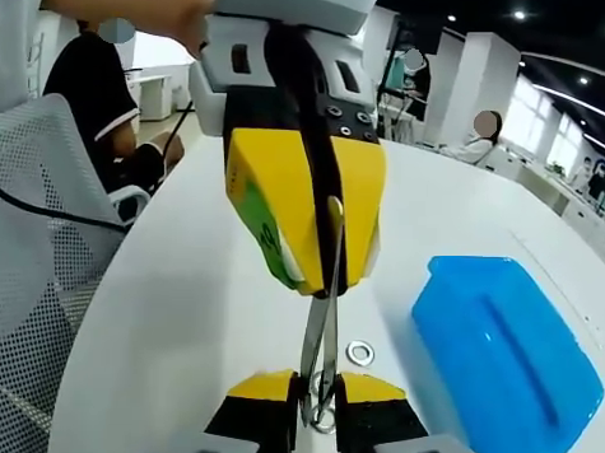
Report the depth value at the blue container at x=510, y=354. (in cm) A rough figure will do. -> About 16 cm.
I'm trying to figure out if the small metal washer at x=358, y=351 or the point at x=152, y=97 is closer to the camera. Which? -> It looks like the small metal washer at x=358, y=351 is nearer.
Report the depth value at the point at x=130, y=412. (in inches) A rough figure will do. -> Its depth is about 4 in.
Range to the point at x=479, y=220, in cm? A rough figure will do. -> Depth: 40 cm.
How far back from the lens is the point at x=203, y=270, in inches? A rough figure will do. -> 8 in.
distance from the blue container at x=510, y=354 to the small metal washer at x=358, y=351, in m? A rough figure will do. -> Estimated: 0.15 m.
